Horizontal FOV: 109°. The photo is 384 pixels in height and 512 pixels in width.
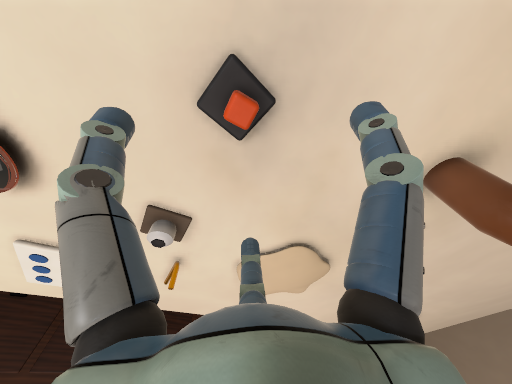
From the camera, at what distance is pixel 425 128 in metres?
0.24

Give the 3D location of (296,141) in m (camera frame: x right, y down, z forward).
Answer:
(0.053, -0.066, 0.240)

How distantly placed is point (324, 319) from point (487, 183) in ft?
2.35

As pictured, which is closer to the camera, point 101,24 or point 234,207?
point 101,24

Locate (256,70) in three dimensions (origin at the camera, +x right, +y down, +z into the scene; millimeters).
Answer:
(1, -124, 188)

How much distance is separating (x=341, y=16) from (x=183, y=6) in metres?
0.14

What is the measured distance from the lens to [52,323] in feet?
3.78

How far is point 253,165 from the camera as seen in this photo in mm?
259

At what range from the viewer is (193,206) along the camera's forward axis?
30.2 cm

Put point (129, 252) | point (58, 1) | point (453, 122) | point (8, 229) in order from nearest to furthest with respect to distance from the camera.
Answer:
point (129, 252) → point (58, 1) → point (453, 122) → point (8, 229)

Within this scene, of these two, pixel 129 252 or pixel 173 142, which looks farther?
pixel 173 142

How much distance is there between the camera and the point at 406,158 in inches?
2.66

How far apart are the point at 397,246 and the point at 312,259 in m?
0.38

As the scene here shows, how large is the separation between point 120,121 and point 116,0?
14.2cm

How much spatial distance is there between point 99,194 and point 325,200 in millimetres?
302

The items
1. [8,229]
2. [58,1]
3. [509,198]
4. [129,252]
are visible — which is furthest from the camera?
[8,229]

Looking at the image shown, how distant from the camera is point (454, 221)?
1.211ft

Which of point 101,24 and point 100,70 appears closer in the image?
point 101,24

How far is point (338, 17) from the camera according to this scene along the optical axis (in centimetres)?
16.6

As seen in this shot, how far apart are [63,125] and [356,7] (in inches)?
12.75

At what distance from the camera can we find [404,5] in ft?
0.54

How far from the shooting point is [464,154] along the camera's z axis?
268 mm

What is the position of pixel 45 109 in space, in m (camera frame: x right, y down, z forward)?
(-0.227, -0.089, 0.199)
